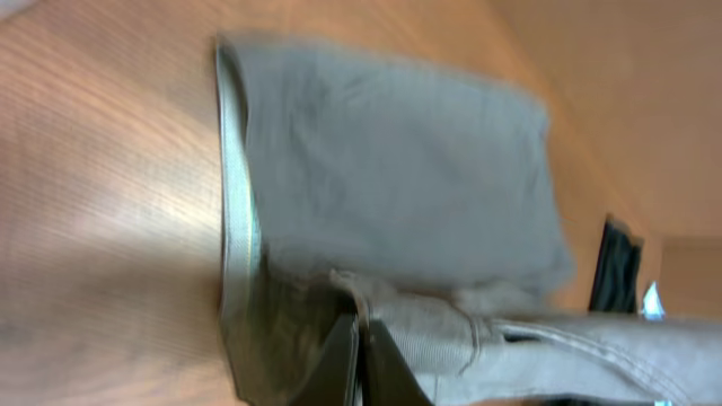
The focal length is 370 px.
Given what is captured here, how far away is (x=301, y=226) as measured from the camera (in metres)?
0.311

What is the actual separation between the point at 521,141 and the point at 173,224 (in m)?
0.461

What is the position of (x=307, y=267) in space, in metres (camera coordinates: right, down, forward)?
(-0.046, 0.054, 0.309)

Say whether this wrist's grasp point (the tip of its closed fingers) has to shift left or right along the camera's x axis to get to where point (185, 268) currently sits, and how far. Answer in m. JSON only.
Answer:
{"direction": "left", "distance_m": 0.127}

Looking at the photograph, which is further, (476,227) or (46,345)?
(476,227)

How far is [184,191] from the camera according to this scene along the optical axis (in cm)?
26.4

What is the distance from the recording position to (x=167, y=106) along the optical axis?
25.9 centimetres

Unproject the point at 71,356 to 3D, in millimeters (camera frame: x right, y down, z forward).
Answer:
(-178, 94, 222)

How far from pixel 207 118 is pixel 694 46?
0.587 metres

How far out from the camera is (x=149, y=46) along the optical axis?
0.253 metres

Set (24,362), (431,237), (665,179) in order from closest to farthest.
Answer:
(24,362) → (431,237) → (665,179)

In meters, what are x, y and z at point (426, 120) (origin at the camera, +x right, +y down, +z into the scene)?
(0.072, -0.093, 0.406)

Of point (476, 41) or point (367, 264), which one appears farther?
point (476, 41)

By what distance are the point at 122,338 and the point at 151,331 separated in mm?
17

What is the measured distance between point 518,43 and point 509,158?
18.8 centimetres

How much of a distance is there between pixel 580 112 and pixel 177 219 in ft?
2.171

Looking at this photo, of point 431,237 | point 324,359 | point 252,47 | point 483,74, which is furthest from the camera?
point 483,74

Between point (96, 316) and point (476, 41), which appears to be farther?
point (476, 41)

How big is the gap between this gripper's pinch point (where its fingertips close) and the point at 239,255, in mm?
209

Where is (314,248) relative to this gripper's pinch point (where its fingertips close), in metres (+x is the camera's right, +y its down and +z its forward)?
(-0.040, 0.005, 0.221)

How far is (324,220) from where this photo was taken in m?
0.325

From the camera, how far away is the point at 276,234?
298mm

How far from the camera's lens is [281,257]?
29.7 centimetres

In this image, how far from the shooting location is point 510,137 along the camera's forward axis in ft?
1.659

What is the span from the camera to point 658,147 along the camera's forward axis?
64.7 cm

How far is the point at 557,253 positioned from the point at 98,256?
597 millimetres

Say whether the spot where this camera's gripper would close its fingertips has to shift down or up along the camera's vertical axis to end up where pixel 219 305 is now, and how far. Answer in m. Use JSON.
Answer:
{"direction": "down", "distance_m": 0.043}
